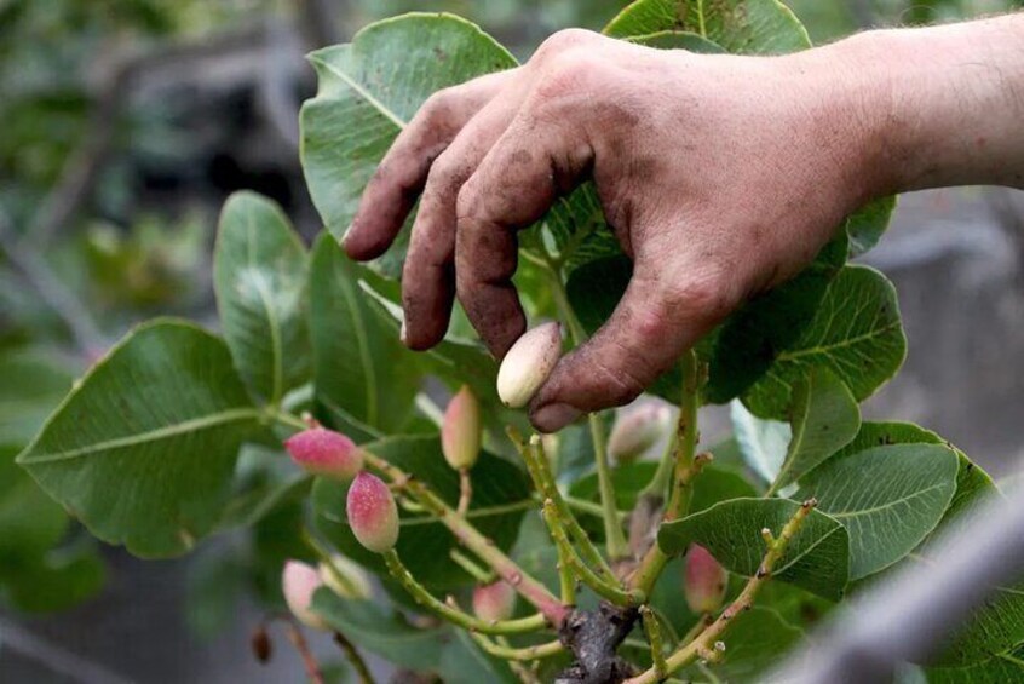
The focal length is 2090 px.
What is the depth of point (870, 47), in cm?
48.6
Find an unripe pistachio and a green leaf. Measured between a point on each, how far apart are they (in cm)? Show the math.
Unripe pistachio: pixel (461, 430), depth ≈ 54.7 cm
Green leaf: pixel (381, 103), depth ≈ 55.4 cm
Difference in the image plane ≈ 8.9 cm
Depth difference = 55.4 - 54.7 = 0.7 cm
Distance = sqrt(difference in the image plane^2 + depth difference^2) = sqrt(8.9^2 + 0.7^2) = 8.9 cm
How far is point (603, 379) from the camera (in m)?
0.477
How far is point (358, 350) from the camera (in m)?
0.611
